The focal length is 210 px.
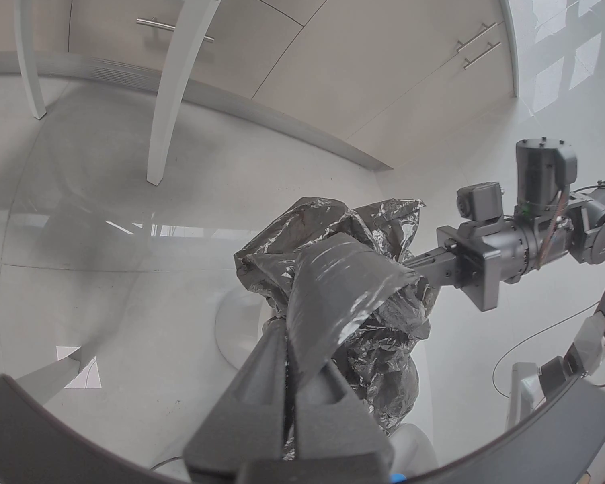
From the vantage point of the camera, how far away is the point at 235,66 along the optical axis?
346mm

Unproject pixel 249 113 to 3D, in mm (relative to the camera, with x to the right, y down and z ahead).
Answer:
(-159, -388, 545)

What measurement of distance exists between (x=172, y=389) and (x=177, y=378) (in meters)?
0.02

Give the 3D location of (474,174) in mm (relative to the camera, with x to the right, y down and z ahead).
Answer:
(716, -253, 692)

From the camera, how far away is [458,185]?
764 mm

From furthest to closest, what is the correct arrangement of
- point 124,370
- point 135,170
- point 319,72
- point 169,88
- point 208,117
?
point 208,117 > point 319,72 > point 135,170 > point 124,370 > point 169,88

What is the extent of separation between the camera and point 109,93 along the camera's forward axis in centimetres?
29.8

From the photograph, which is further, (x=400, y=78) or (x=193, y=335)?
(x=400, y=78)

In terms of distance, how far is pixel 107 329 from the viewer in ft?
0.77

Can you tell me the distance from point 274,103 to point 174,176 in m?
0.32

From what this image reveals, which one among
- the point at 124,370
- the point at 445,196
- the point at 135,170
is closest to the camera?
the point at 124,370

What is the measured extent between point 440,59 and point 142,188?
0.81m

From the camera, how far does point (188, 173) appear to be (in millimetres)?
405

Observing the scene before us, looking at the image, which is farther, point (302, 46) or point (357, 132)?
point (357, 132)

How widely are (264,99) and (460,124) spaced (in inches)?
31.61

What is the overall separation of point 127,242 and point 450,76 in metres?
0.92

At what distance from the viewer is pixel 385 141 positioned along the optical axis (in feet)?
2.40

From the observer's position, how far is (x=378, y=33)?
0.31 metres

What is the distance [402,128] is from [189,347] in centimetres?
89.9

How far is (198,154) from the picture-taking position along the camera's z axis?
432 mm

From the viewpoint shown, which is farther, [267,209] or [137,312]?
[267,209]

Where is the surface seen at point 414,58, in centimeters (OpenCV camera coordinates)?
(30.6, -46.2, 38.1)

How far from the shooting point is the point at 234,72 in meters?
0.36
